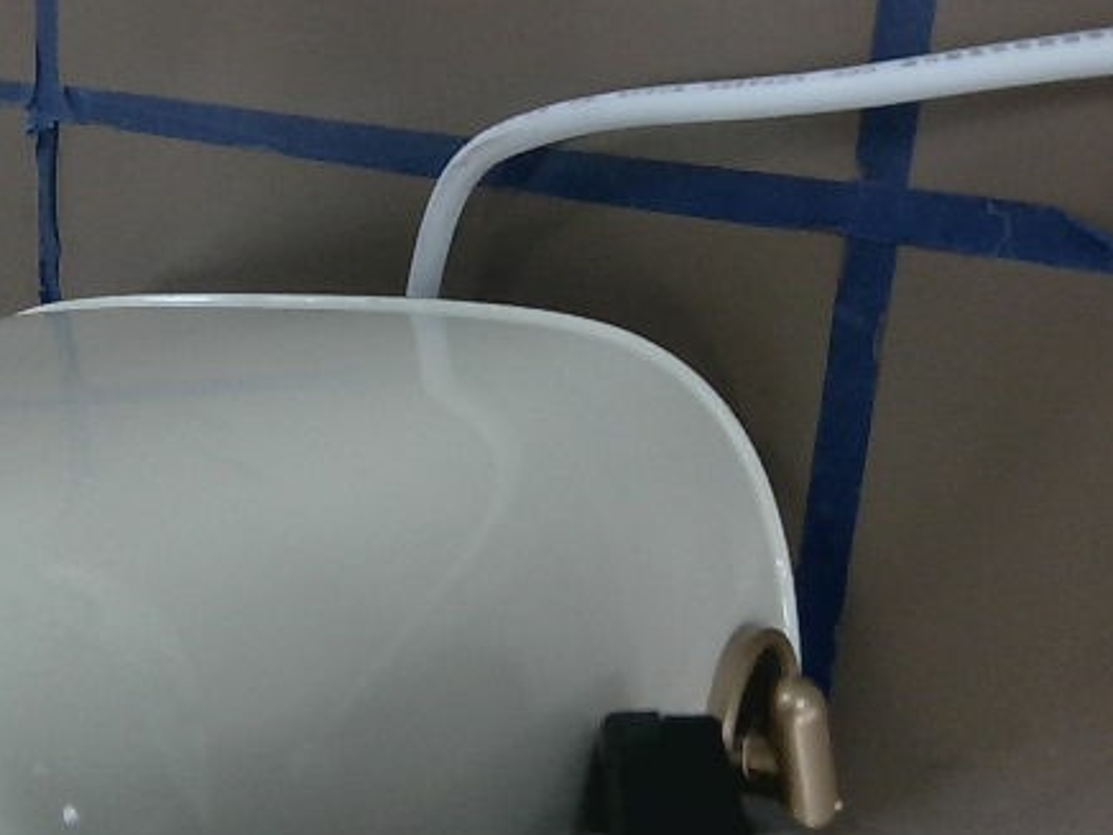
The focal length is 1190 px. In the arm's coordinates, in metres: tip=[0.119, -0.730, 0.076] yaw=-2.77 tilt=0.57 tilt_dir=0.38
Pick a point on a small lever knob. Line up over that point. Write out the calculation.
Small lever knob: at (784, 734)
Spot straight below the gripper: (786, 687)
Gap right in the image ≈ 0.002 m
Gap up in the image ≈ -0.006 m
Image right, in the arm's axes = (cos(yaw), sin(yaw)) = (cos(-2.77), sin(-2.77)) = (-0.932, -0.363)
Image up, in the arm's axes = (-sin(yaw), cos(yaw)) = (0.363, -0.932)
Move = gap right × image right + gap up × image up = 0.002 × (-0.932, -0.363) + (-0.006) × (0.363, -0.932) = (-0.004, 0.005) m
New position = tip + move = (0.119, -0.730) + (-0.004, 0.005) = (0.115, -0.725) m
Distance to move = √((-0.004)² + 0.005²) = 0.006 m
Lined up already (within 0.02 m)? 0.006 < 0.02, so yes
